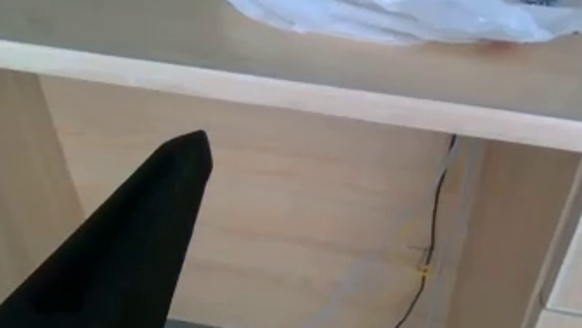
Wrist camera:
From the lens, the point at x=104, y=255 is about 4 inches away.
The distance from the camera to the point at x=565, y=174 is 13 inches.
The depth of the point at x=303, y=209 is 38 inches.
